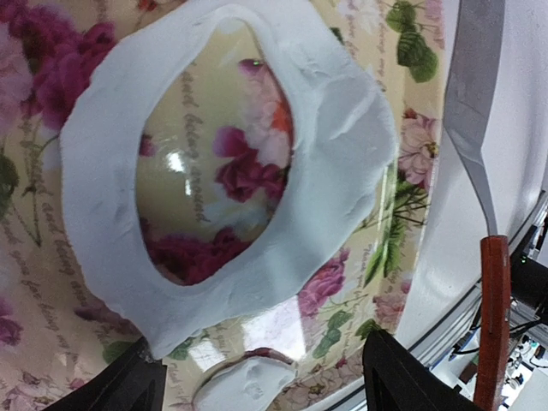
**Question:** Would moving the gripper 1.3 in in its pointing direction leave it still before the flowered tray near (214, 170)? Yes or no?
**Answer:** no

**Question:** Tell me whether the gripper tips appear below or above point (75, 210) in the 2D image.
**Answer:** In the 2D image, the gripper tips are below point (75, 210).

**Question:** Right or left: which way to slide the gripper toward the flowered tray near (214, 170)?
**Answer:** Compared with the jaws, the flowered tray near (214, 170) is off to the left.

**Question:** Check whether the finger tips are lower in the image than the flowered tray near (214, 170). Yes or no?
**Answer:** Yes.

